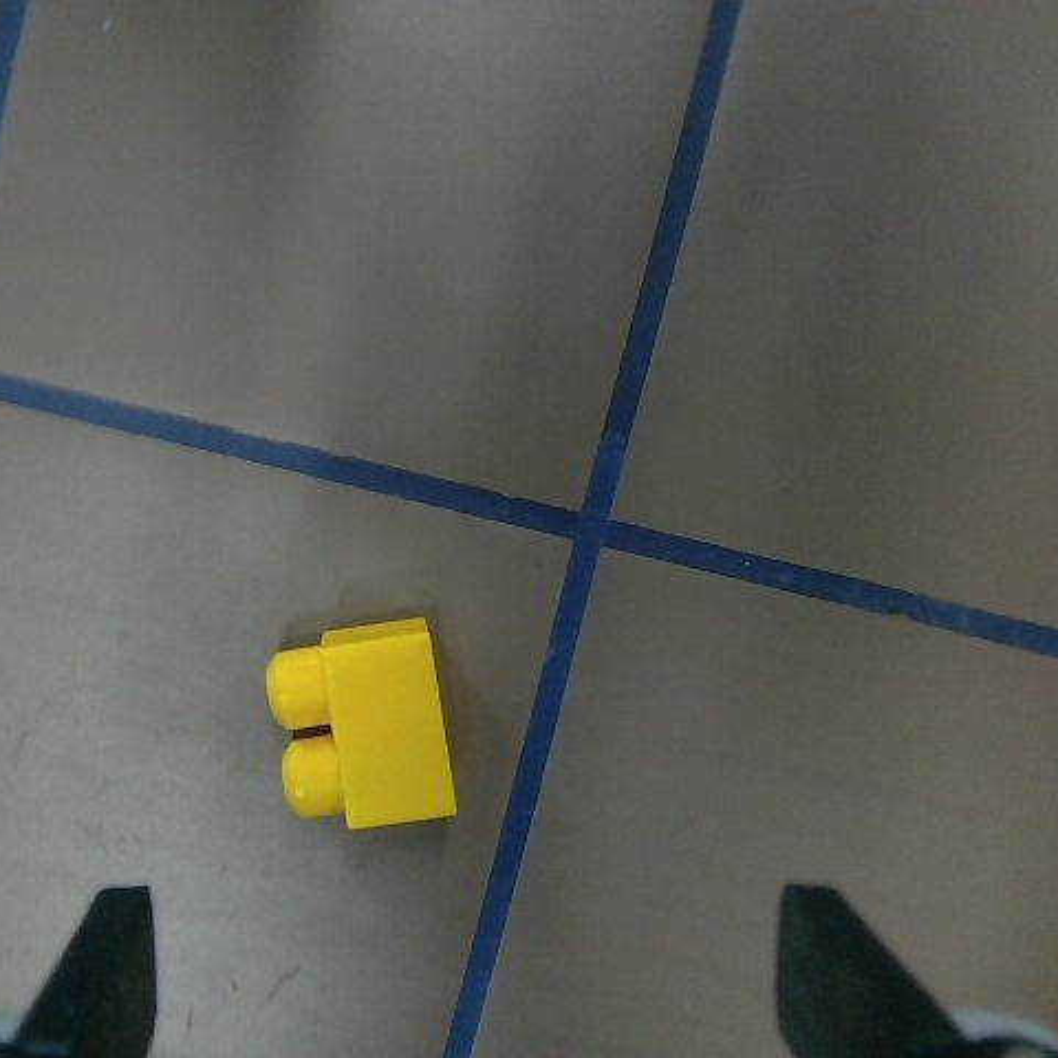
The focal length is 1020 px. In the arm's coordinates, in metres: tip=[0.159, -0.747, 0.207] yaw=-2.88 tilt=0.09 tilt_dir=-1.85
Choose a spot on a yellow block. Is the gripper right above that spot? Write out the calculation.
Yellow block: pixel (375, 770)
Where the gripper would land: (411, 689)
Offset right in the image ≈ -0.013 m
Offset up in the image ≈ -0.028 m
Image right, in the arm's axes = (cos(yaw), sin(yaw)) = (cos(-2.88), sin(-2.88)) = (-0.966, -0.259)
Image up, in the arm's axes = (-sin(yaw), cos(yaw)) = (0.259, -0.966)
Move = offset right · image right + offset up · image up = -0.013 · (-0.966, -0.259) + (-0.028) · (0.259, -0.966) = (0.005, 0.030) m
Goal = tip + move = (0.159, -0.747) + (0.005, 0.030) = (0.164, -0.717) m
Length of the move = √(0.005² + 0.030²) = 0.030 m
Lined up (within 0.02 m)? 0.030 ≥ 0.02, so no
